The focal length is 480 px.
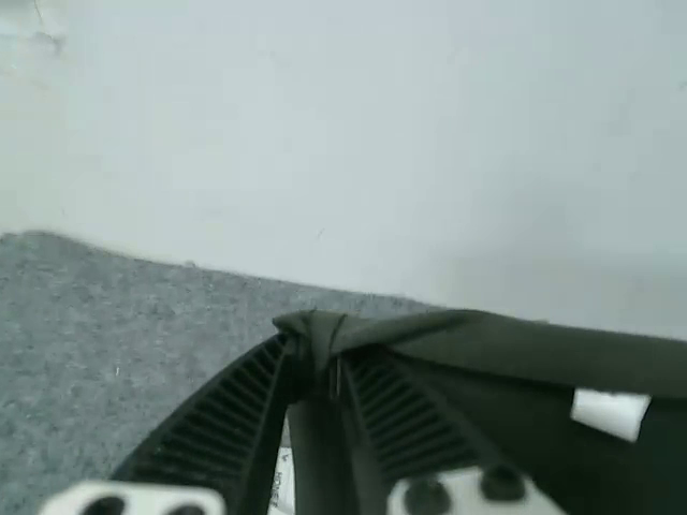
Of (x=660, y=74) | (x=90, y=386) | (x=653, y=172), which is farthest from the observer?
(x=90, y=386)

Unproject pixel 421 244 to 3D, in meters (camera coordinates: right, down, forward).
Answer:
(0.059, -0.011, 0.359)

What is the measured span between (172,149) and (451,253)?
0.717ft

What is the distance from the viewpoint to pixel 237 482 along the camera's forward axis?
8.1 centimetres

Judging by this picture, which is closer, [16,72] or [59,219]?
[16,72]

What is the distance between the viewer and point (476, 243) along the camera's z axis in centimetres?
34.7

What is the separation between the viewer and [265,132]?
1.083 feet

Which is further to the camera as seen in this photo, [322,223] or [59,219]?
[59,219]

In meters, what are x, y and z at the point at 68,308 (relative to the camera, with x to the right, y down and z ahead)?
(-0.220, 0.040, 0.391)

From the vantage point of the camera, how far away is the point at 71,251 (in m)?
0.45

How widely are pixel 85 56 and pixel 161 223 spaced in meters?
0.14

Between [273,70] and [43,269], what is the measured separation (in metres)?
0.28

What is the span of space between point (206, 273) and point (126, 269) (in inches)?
2.85

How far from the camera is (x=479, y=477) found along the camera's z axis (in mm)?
77

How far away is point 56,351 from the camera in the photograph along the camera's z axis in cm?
35.5

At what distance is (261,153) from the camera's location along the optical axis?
0.34 meters

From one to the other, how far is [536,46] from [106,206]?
342 mm

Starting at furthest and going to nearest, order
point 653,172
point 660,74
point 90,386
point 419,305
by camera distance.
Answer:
1. point 419,305
2. point 90,386
3. point 653,172
4. point 660,74

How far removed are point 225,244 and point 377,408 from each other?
12.89 inches

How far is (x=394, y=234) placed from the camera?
1.181 ft

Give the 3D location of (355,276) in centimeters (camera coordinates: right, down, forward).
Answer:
(1.1, 1.4, 39.3)

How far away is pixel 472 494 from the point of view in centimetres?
7.4

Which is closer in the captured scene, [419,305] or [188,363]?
[188,363]
